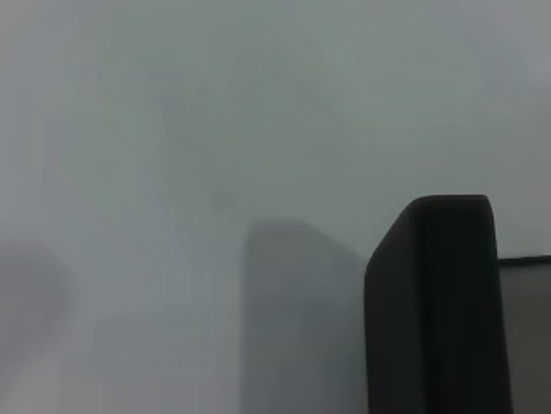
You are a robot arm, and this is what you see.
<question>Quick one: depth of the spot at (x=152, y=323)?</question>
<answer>274 mm</answer>
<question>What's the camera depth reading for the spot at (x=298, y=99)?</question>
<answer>298 mm</answer>
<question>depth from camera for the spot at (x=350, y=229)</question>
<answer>289 mm</answer>
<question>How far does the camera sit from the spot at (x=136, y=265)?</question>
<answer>278 mm</answer>
